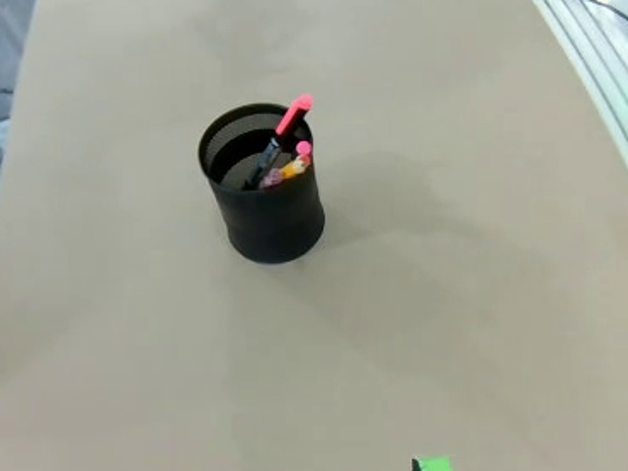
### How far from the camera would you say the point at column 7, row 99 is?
209.8 centimeters

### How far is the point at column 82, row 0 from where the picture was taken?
73.3 centimeters

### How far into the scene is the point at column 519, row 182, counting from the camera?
51.8 centimeters

